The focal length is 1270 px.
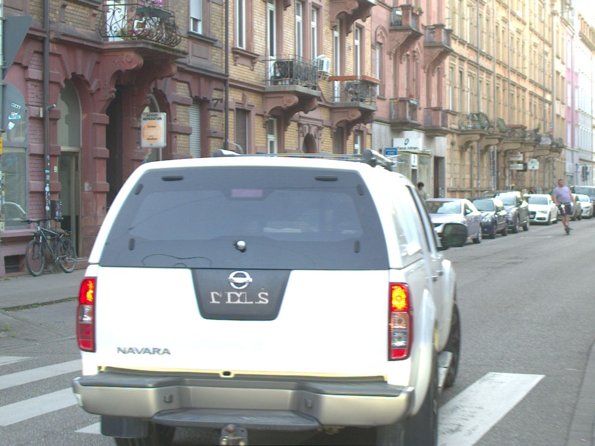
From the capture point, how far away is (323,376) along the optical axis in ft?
20.3

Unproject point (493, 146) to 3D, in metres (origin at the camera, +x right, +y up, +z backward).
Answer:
(10.36, 4.00, -67.48)

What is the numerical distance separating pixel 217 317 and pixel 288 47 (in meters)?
31.5

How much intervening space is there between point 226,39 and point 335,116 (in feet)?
30.9

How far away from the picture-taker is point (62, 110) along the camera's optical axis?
78.6 ft

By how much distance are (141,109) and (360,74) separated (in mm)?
15020

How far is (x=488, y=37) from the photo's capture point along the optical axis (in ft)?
219

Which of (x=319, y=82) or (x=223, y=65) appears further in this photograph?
(x=319, y=82)

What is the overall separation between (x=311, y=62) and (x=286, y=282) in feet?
110

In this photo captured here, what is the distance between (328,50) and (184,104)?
40.4 ft

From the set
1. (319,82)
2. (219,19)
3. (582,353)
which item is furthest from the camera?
(319,82)

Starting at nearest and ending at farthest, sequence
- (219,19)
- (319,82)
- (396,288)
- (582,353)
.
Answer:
(396,288), (582,353), (219,19), (319,82)

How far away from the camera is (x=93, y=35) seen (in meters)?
24.8

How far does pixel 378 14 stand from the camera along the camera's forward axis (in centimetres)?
4330

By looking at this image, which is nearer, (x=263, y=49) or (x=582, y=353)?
(x=582, y=353)

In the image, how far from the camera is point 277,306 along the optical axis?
618 cm

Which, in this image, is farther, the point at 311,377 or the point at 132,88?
the point at 132,88

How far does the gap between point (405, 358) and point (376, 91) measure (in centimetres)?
3660

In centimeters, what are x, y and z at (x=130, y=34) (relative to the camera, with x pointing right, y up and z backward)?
(-342, 383, -2604)

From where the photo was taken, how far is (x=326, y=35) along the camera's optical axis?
40.9 m

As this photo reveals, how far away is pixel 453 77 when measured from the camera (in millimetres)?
58508

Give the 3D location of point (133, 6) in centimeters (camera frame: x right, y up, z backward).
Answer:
(-354, 464, -2741)

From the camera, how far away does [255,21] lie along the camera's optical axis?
34.8 meters
